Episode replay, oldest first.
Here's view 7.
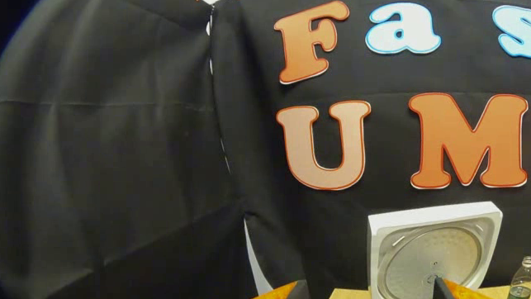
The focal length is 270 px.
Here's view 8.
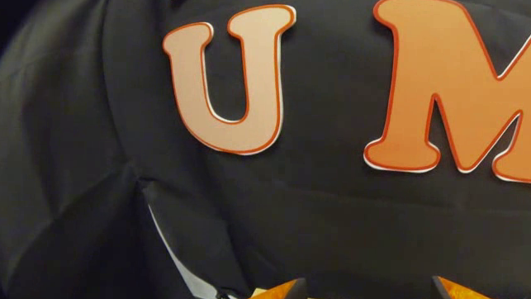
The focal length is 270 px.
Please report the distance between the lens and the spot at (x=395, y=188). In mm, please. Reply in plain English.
Seen from the camera, the spot at (x=395, y=188) lies at a depth of 349 mm.

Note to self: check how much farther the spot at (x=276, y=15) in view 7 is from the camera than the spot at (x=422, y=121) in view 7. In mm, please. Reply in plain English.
The depth gap between the spot at (x=422, y=121) in view 7 and the farther spot at (x=276, y=15) in view 7 is 239 mm.

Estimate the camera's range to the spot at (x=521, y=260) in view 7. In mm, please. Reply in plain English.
The camera sees the spot at (x=521, y=260) in view 7 at a depth of 438 mm.

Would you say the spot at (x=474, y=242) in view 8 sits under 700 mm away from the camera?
yes

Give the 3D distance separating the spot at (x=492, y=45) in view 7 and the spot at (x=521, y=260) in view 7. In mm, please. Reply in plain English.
The spot at (x=521, y=260) in view 7 lies at a distance from the spot at (x=492, y=45) in view 7 of about 770 mm.

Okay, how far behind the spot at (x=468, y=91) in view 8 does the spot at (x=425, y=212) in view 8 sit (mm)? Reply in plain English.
The front-to-back separation from the spot at (x=468, y=91) in view 8 back to the spot at (x=425, y=212) in view 8 is 91 mm.

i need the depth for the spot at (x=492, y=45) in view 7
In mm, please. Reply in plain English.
By my estimate, the spot at (x=492, y=45) in view 7 is 487 mm from the camera.

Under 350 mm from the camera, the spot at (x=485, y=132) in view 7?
no

